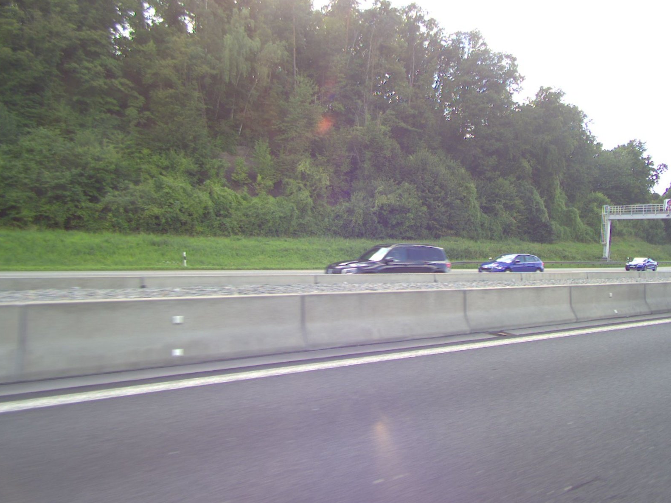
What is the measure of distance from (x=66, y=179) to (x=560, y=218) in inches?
3018

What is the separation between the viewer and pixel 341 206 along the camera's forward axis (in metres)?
49.8

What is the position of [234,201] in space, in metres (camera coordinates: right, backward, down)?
(-10.84, -46.11, -5.26)

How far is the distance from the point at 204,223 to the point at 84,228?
10.0m

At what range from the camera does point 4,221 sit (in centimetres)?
3496

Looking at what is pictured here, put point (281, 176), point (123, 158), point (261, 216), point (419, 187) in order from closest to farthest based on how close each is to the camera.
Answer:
point (123, 158) → point (261, 216) → point (281, 176) → point (419, 187)

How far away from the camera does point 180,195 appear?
41.0m

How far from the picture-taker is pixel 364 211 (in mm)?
50989

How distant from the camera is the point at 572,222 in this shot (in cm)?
7529

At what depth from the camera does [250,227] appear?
44.5 m

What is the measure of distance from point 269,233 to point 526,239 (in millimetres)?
40745

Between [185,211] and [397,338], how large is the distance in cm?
3739

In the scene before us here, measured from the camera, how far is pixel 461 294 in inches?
326

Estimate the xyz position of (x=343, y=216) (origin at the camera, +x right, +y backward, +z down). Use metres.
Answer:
(1.05, -50.47, -4.07)

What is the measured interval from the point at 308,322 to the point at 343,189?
54.6 metres

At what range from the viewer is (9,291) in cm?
647

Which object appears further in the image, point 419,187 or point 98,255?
point 419,187

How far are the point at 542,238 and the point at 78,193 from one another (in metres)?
65.0

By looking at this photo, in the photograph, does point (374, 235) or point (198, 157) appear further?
point (374, 235)

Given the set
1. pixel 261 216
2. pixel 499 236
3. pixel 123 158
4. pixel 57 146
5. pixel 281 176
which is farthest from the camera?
pixel 499 236

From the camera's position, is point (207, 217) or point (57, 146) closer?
point (57, 146)

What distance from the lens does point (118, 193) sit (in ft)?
126

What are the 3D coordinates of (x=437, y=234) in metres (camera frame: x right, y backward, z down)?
(15.05, -60.70, -2.39)
